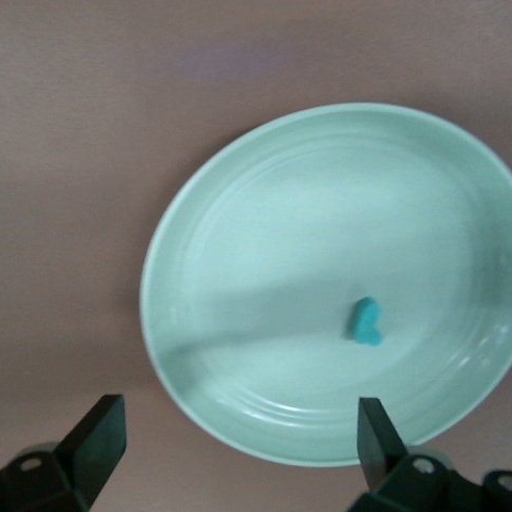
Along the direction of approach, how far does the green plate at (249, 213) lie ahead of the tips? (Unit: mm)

Looking down the gripper's axis, the fingertips are behind the green plate by 49 millimetres.

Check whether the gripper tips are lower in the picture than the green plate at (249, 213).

Yes.

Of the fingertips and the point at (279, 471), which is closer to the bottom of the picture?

The point at (279, 471) is nearer the bottom of the picture than the fingertips.

